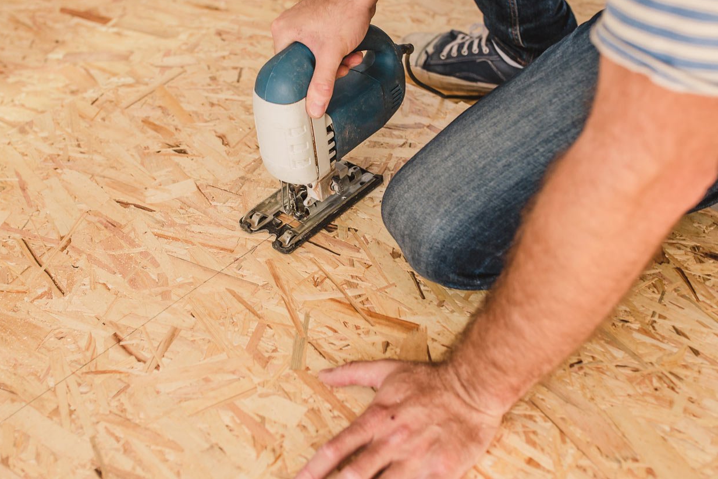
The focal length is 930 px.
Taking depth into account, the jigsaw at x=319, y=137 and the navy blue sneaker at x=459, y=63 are 42.4 cm apart.
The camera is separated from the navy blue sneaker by 139.3 cm.
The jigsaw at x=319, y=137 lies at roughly 106.4 cm from the camera.
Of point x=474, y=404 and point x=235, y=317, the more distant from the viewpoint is point x=235, y=317.
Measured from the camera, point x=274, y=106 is 101.7 cm away.
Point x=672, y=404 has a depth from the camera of 95.5 cm.
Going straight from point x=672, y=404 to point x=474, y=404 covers 22.9 cm.
